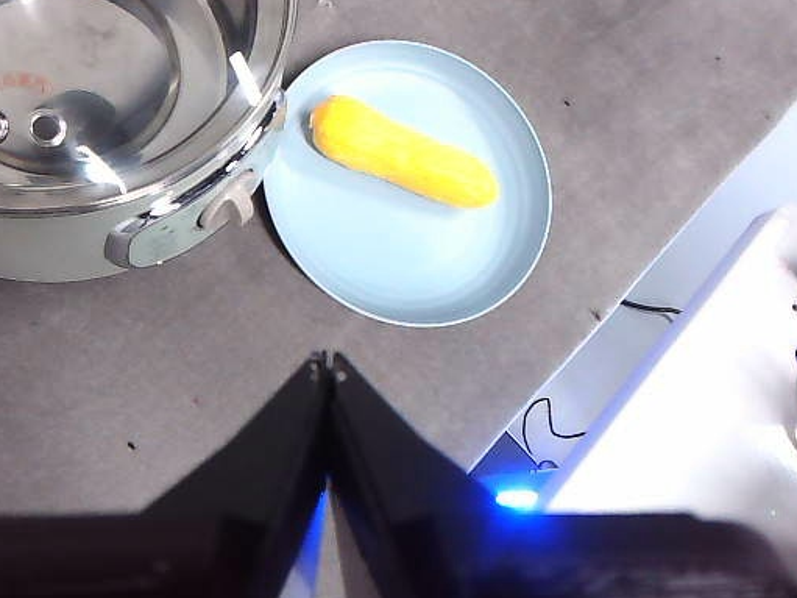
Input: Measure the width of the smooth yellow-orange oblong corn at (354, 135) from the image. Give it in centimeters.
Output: 3.8 cm, roughly.
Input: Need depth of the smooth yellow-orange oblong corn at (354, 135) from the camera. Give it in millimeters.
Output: Looks like 463 mm.
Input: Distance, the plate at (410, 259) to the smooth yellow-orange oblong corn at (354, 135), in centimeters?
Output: About 9.2 cm, straight-line.
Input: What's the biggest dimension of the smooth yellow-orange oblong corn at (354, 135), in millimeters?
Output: Around 136 mm, longest side.
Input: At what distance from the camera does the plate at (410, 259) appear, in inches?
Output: 18.7 in.
